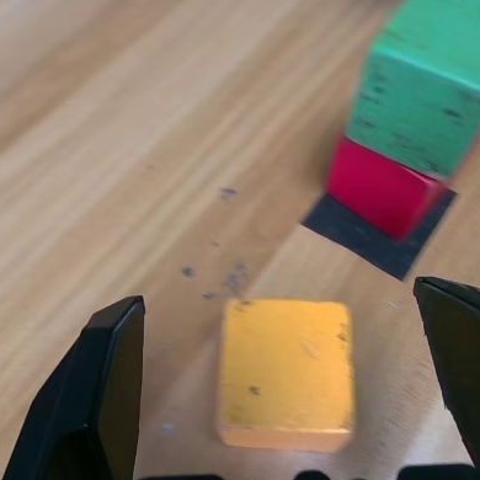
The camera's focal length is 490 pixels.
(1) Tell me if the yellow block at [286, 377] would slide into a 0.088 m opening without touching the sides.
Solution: Yes
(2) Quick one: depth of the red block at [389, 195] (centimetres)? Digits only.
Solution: 18.3
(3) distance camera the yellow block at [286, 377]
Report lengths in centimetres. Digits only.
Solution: 13.9
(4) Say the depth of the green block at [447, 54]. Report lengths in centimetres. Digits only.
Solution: 13.8
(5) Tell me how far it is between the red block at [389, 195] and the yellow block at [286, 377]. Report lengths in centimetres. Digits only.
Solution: 8.7
